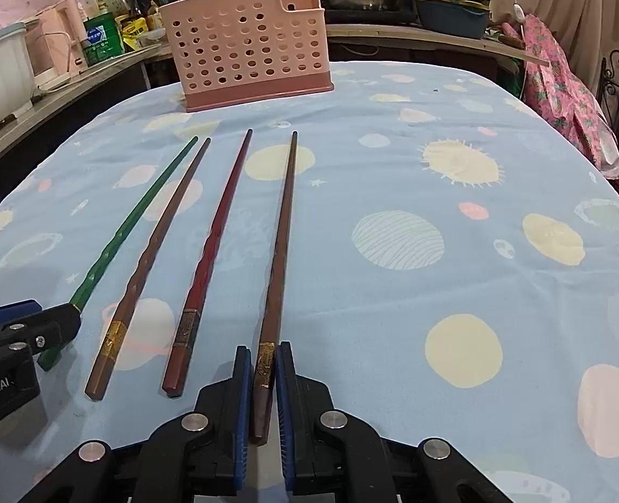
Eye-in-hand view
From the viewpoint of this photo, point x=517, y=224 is 176 millimetres away.
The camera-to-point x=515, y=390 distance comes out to 107 millimetres.
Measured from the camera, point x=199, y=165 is 252 millimetres away.
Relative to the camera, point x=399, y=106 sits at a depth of 315 millimetres.
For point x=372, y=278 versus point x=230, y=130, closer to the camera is point x=372, y=278.
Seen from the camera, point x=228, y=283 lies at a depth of 159 millimetres.
